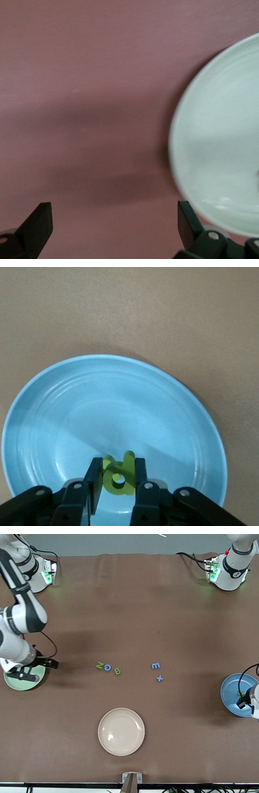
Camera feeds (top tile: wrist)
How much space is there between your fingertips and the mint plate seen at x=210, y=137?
around 117 millimeters
